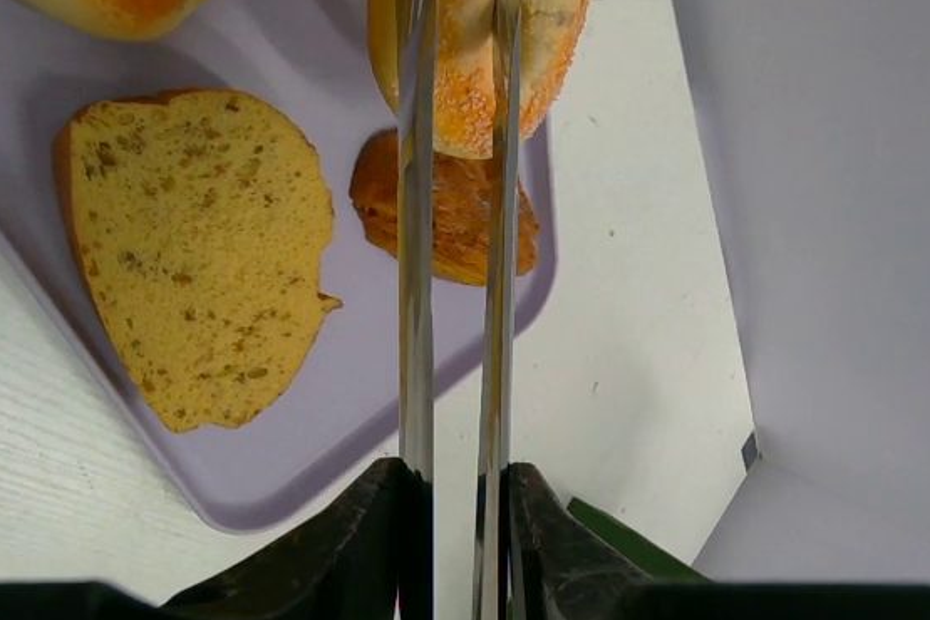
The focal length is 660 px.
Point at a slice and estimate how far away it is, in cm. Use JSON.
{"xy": [196, 201], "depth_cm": 19.1}
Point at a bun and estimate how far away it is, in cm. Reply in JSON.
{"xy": [461, 27], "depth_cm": 16.5}
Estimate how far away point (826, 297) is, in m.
0.537
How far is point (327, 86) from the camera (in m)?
0.231
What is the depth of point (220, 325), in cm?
21.5
